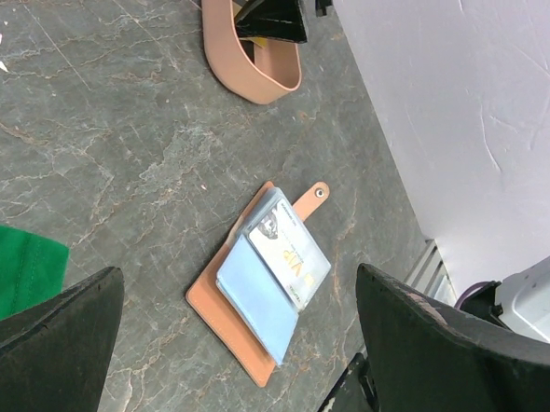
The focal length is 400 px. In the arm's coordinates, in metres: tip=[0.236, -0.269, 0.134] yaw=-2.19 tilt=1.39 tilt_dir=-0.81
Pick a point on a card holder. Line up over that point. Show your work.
Card holder: pixel (213, 307)
Where the gripper would land: (83, 322)
Error right in the picture ≈ 0.093 m
Error up in the picture ≈ 0.023 m
Picture right, in the arm's axes = (cos(yaw), sin(yaw)) = (cos(-2.19), sin(-2.19)) = (-0.580, -0.814)
Picture up, in the arm's axes = (-sin(yaw), cos(yaw)) = (0.814, -0.580)
Move = error right · picture right + error up · picture up = 0.093 · (-0.580, -0.814) + 0.023 · (0.814, -0.580) = (-0.035, -0.089) m
Goal = tip + move = (0.236, -0.269) + (-0.035, -0.089) = (0.201, -0.358) m
Length of the move = √((-0.035)² + (-0.089)²) = 0.096 m
Lined up to begin with (within 0.02 m)? 0.096 ≥ 0.02, so no
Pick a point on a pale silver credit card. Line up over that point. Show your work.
Pale silver credit card: pixel (281, 240)
Where the gripper would land: (83, 322)
Error right in the picture ≈ 0.155 m
Error up in the picture ≈ 0.089 m
Picture right, in the arm's axes = (cos(yaw), sin(yaw)) = (cos(-2.19), sin(-2.19)) = (-0.580, -0.814)
Picture up, in the arm's axes = (-sin(yaw), cos(yaw)) = (0.814, -0.580)
Move = error right · picture right + error up · picture up = 0.155 · (-0.580, -0.814) + 0.089 · (0.814, -0.580) = (-0.017, -0.178) m
Goal = tip + move = (0.236, -0.269) + (-0.017, -0.178) = (0.219, -0.447) m
Length of the move = √((-0.017)² + (-0.178)²) = 0.179 m
Lined up to begin with (within 0.02 m)? 0.179 ≥ 0.02, so no
